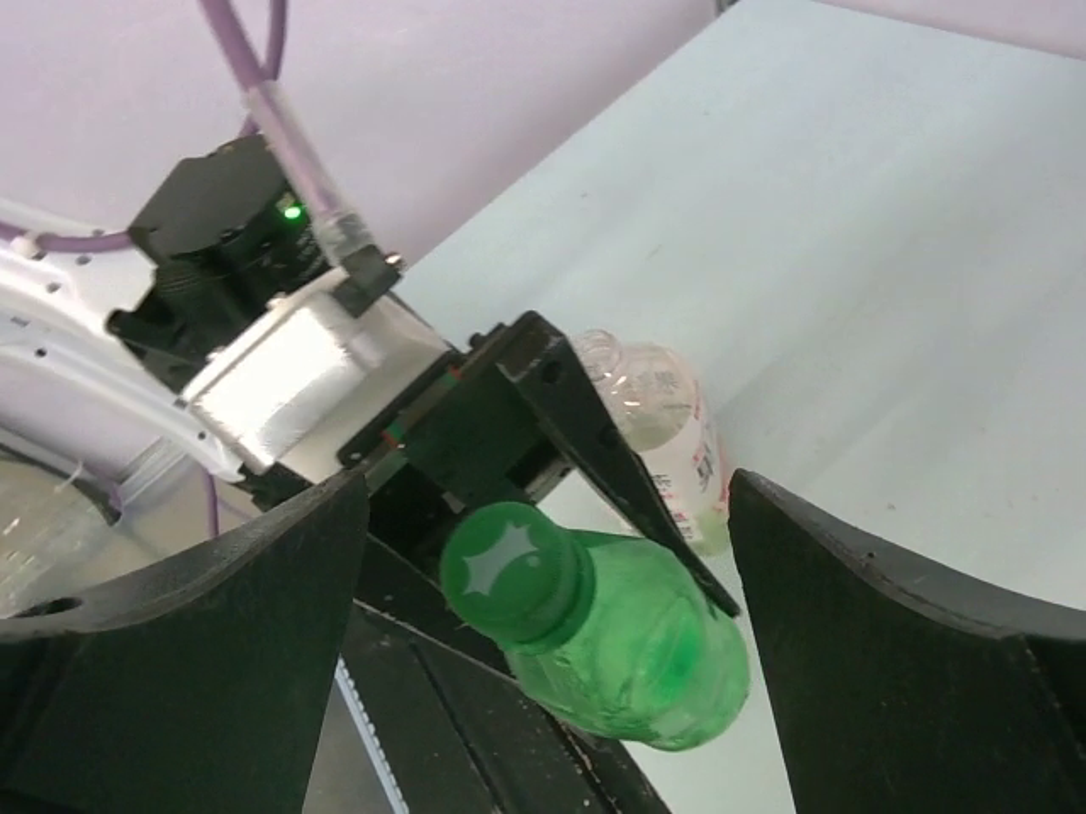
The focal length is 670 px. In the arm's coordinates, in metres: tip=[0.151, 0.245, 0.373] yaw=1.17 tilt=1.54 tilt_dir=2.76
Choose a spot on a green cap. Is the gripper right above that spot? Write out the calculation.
Green cap: pixel (518, 575)
Where the gripper would land: (607, 563)
Error right in the picture ≈ -0.007 m
Error up in the picture ≈ -0.019 m
Picture right, in the arm's axes = (cos(yaw), sin(yaw)) = (cos(1.17), sin(1.17)) = (0.390, 0.921)
Picture up, in the arm's axes = (-sin(yaw), cos(yaw)) = (-0.921, 0.390)
Move = error right · picture right + error up · picture up = -0.007 · (0.390, 0.921) + (-0.019) · (-0.921, 0.390) = (0.015, -0.014) m
New position = tip + move = (0.151, 0.245) + (0.015, -0.014) = (0.166, 0.231) m
Distance to move = √(0.015² + (-0.014)²) = 0.021 m
Lined up (within 0.02 m)? 0.021 ≥ 0.02, so no
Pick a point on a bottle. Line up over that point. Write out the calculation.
Bottle: pixel (608, 631)
Where the gripper would land: (607, 563)
Error right in the picture ≈ 0.000 m
Error up in the picture ≈ -0.020 m
Picture right, in the arm's axes = (cos(yaw), sin(yaw)) = (cos(1.17), sin(1.17)) = (0.390, 0.921)
Picture up, in the arm's axes = (-sin(yaw), cos(yaw)) = (-0.921, 0.390)
Move = error right · picture right + error up · picture up = 0.000 · (0.390, 0.921) + (-0.020) · (-0.921, 0.390) = (0.018, -0.008) m
New position = tip + move = (0.151, 0.245) + (0.018, -0.008) = (0.169, 0.237) m
Distance to move = √(0.018² + (-0.008)²) = 0.01970 m
Lined up to begin with (within 0.02 m)? 0.01970 < 0.02, so yes
